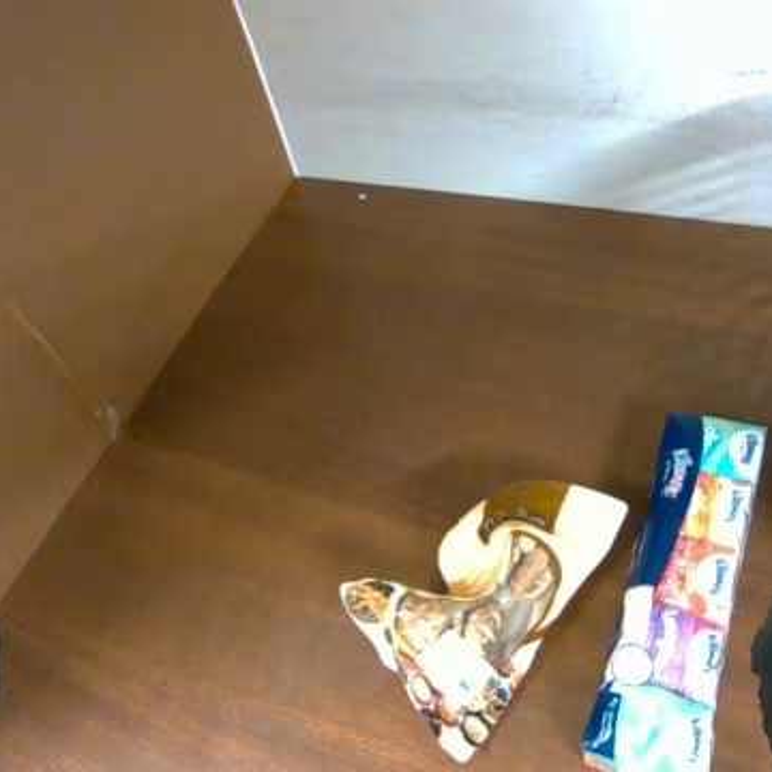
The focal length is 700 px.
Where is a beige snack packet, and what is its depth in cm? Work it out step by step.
Location: (524, 547)
Edges: (399, 676), (621, 520)
Apparent size = √((621 - 399)² + (676 - 520)²) = 271 px
Physical size ≈ 19.7 cm
Distance = focal length × physical size / apparent size = 700 × 19.7 / 271 = 50.9 cm
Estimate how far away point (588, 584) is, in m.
0.539
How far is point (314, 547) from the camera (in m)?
0.601
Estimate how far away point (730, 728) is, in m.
0.466
